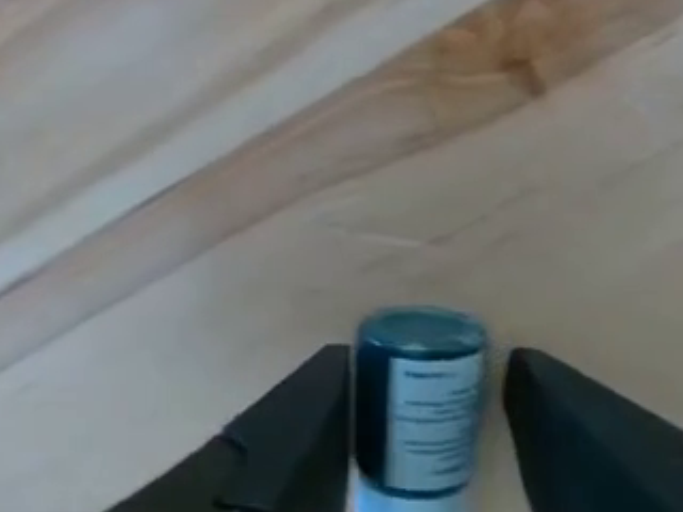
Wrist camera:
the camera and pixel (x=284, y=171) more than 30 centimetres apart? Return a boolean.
false
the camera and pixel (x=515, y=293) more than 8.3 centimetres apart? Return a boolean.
true
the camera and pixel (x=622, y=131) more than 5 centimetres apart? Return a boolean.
true
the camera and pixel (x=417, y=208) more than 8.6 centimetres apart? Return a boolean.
true
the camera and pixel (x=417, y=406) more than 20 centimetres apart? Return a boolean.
false
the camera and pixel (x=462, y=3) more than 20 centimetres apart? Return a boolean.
false
